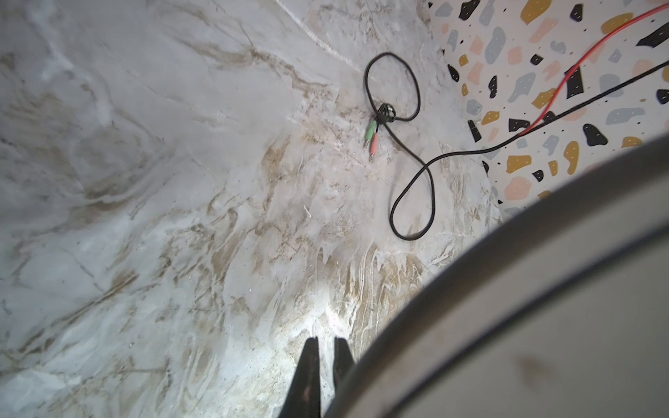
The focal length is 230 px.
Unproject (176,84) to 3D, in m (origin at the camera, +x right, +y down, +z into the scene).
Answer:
(-0.159, -0.131, 0.243)

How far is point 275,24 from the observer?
315 millimetres

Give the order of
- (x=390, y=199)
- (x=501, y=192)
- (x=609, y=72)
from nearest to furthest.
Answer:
(x=390, y=199) < (x=609, y=72) < (x=501, y=192)

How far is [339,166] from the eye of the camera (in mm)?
339

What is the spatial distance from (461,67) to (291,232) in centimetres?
60.1

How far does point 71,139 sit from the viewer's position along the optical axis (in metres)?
0.20

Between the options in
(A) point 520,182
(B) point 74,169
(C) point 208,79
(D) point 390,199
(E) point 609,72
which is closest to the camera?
(B) point 74,169

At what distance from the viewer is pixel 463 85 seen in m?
0.60

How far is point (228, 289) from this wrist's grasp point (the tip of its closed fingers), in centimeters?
18.3

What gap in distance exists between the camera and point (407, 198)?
1.340 feet

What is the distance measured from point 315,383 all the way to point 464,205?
1.735ft

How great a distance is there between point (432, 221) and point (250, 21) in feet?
1.31

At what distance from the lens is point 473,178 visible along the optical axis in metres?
0.54

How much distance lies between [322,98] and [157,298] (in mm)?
301

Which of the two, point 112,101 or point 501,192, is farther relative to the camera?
point 501,192

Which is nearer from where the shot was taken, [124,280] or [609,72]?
[124,280]

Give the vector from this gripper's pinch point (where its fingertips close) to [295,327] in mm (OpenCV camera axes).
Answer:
(-40, 67, 182)

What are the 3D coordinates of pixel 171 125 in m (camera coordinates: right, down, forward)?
(-0.159, -0.089, 0.236)

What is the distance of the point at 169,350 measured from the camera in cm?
21.2

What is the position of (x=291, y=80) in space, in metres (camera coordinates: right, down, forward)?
(-0.052, -0.175, 0.316)

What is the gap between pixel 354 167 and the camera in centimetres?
35.5

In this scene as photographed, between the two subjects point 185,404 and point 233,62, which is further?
point 233,62

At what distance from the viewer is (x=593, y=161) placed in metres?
0.49

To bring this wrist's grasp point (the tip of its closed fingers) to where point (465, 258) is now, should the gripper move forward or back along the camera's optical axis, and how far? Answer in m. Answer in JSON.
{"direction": "back", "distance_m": 0.038}

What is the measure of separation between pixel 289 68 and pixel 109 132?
212 millimetres

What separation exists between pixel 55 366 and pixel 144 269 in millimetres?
81

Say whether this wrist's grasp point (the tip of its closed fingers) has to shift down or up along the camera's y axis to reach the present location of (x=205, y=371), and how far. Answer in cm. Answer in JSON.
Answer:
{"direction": "down", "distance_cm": 8.5}
